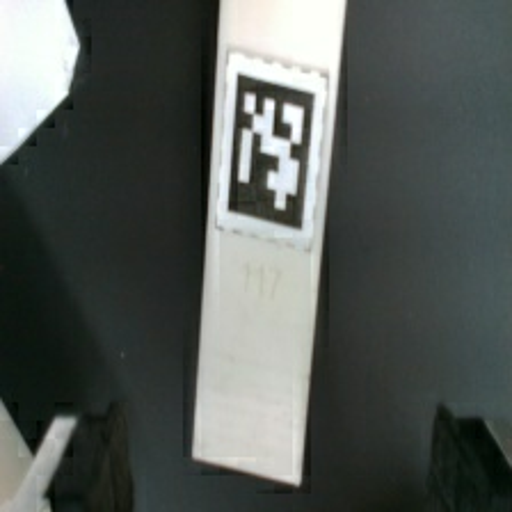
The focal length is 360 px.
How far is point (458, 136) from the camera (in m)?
0.12
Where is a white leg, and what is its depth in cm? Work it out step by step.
Pixel: (270, 252)
Edges: (207, 234), (321, 243)
Size in pixels = √((321 - 207)² + (243 - 234)²) = 114 px
Actual size ≈ 3.0 cm
Distance = focal length × actual size / size in pixels = 360 × 3.0 / 114 = 9.5 cm
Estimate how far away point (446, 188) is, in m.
0.12
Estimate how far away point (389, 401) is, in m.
0.13
